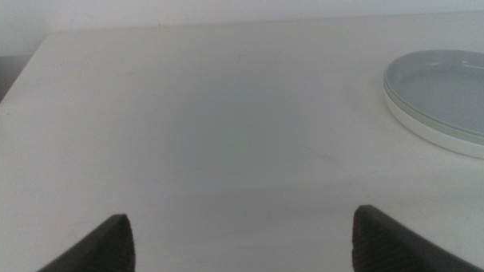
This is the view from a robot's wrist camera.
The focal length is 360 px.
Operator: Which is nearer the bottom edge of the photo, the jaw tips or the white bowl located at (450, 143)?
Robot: The jaw tips are nearer the bottom of the photo than the white bowl located at (450, 143).
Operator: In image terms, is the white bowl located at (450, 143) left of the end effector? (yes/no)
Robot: No
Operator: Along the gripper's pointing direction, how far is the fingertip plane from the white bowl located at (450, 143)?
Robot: Roughly 9 in ahead of the tips.
